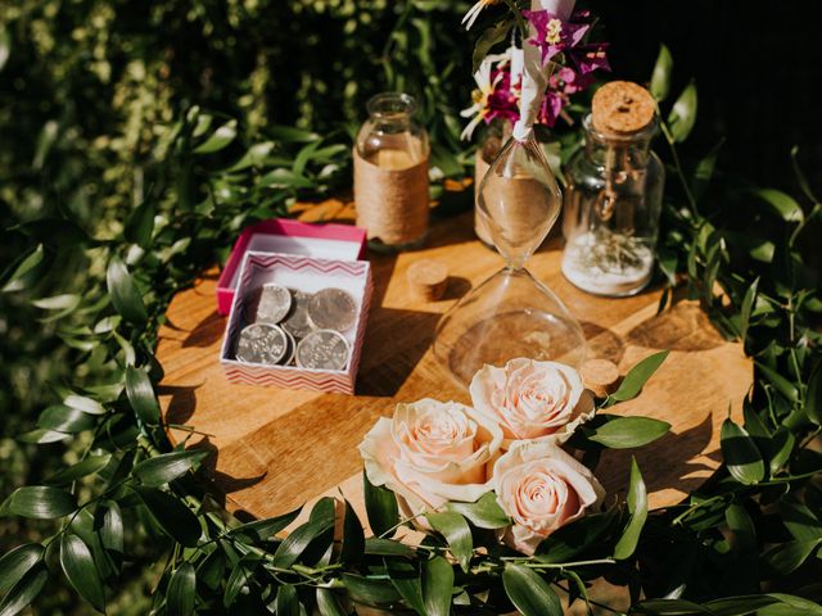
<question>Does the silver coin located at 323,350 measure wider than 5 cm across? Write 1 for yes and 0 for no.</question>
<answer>0</answer>
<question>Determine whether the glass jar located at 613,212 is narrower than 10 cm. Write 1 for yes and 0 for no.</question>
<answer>1</answer>
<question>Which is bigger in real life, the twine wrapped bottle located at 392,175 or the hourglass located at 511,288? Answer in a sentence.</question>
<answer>The bigger of the two, the twine wrapped bottle located at 392,175 or the hourglass located at 511,288, is the hourglass.</answer>
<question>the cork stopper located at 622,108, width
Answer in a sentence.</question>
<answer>The real-world width of the cork stopper located at 622,108 is close to 3.6 cm.</answer>
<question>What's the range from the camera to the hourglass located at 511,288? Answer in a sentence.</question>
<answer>Relative to the camera, the hourglass located at 511,288 sits at a depth of 74.7 cm.</answer>
